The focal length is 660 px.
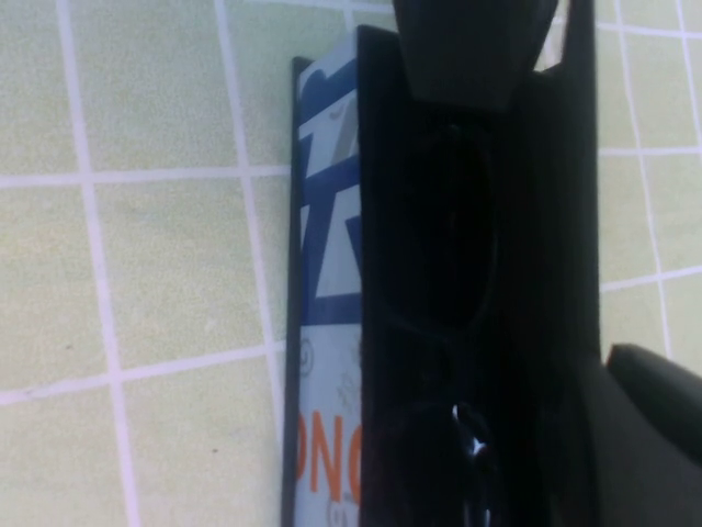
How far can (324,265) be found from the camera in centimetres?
16.8

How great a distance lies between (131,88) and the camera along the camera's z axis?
0.165 meters

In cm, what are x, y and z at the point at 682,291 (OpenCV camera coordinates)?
(13.6, 0.6, 27.3)

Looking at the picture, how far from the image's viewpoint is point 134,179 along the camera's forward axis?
0.163m

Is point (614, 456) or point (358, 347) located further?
point (358, 347)

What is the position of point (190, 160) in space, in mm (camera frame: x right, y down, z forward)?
(-40, -30, 170)

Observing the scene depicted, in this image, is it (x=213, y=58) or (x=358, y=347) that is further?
(x=213, y=58)

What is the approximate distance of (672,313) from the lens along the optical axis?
0.883 ft

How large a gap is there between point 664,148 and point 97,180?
22.5 cm

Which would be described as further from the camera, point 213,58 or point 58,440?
point 213,58

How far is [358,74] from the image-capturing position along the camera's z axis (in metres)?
0.147

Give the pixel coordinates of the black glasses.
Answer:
(439, 253)

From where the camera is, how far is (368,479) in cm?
14.9

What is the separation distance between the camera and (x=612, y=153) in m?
0.262

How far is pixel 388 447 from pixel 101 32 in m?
0.120

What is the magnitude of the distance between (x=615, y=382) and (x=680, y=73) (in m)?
0.233

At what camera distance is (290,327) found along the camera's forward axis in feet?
0.588

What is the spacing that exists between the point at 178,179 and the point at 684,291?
0.211 m
